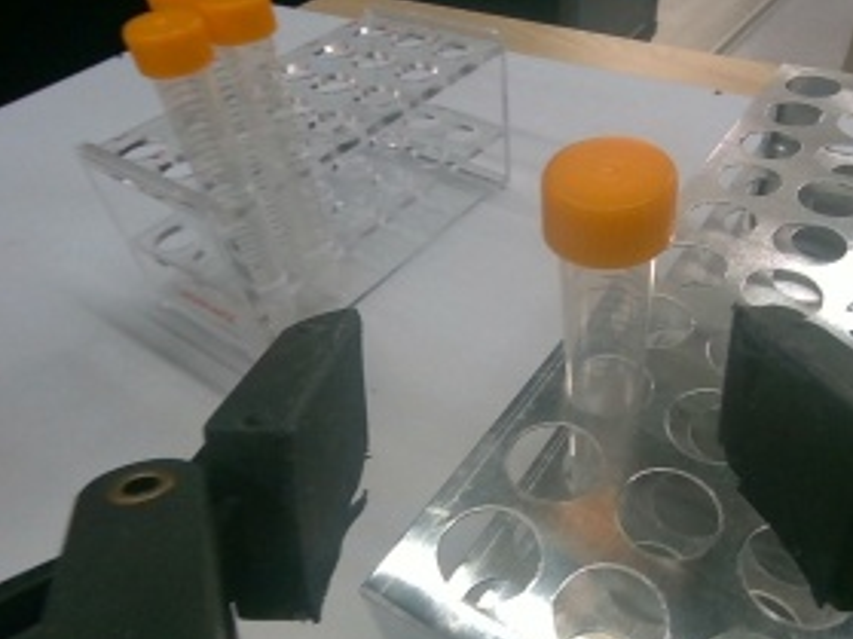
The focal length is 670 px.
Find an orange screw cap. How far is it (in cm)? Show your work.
Position in the image: (166, 41)
Edge pixels: (135, 54), (202, 32)
Span in the image = sqrt((202 - 135)**2 + (54 - 32)**2) = 71 px
Actual span ~ 1.8 cm
Distance = focal length * actual span / span in the image = 670 * 1.8 / 71 = 17.0 cm
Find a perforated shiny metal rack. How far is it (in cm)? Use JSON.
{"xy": [585, 591], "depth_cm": 11.3}
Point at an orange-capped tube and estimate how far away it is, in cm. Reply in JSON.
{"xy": [612, 172], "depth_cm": 10.1}
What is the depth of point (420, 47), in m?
0.286
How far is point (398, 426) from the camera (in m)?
0.233
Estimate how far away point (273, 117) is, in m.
0.212
